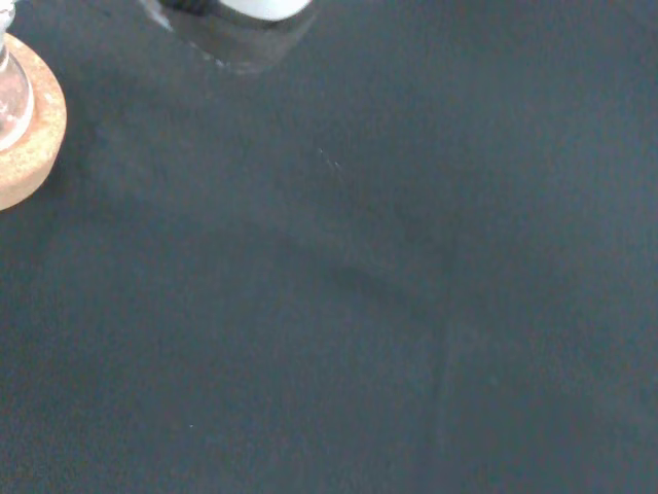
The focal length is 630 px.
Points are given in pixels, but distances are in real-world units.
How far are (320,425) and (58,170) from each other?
0.605 feet

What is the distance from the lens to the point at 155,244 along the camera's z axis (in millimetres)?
318

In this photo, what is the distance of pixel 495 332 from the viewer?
1.394 ft

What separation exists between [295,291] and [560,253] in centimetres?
24.2

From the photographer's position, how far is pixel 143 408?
29.0 cm

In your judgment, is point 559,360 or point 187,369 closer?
point 187,369

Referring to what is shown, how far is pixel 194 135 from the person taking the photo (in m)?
0.349

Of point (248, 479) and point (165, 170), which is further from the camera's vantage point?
point (165, 170)

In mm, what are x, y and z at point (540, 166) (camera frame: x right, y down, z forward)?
(168, -66, 509)

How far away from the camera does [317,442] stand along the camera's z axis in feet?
1.085

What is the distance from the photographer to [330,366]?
13.74 inches

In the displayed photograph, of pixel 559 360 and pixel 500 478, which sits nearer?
pixel 500 478

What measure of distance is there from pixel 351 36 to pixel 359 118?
0.212 feet

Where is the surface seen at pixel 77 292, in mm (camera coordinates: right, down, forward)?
(-117, 21, 291)

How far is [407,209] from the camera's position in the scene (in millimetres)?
418

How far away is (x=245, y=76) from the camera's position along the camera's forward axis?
380 mm

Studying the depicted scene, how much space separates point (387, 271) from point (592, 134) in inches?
11.30
